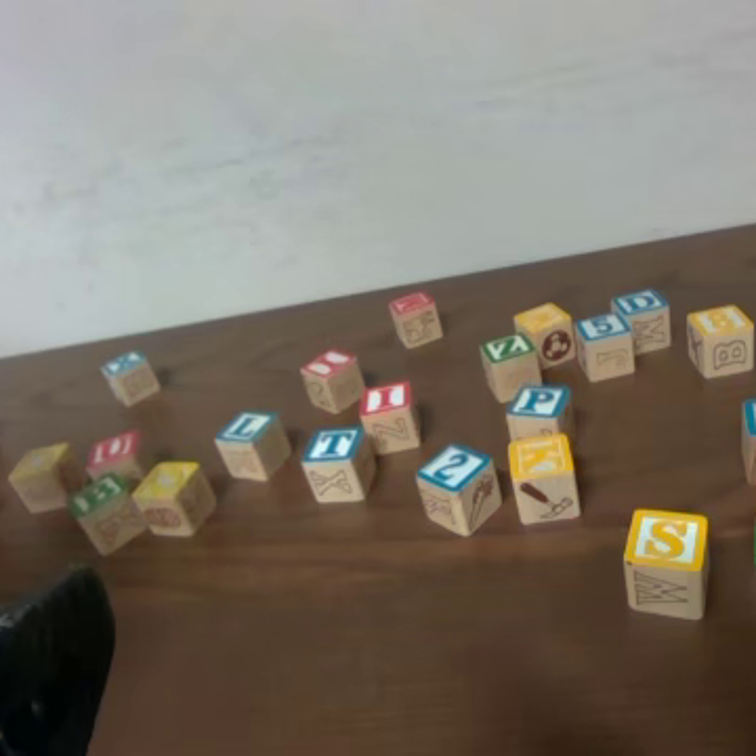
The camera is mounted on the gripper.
1. Operator check: the red-faced cube near x=389, y=416 left or right of TCP?
left
2. Gripper needs to go left or right to reach the block near x=668, y=534?
right
3. Robot, how far forward along the gripper's axis is the red-faced cube near x=389, y=416 from your fingertips? (Unit: metres)
roughly 0.283 m
4. Work out how far the block near x=668, y=534 is from the camera's viewpoint. (Unit: metres)
roughly 0.274 m
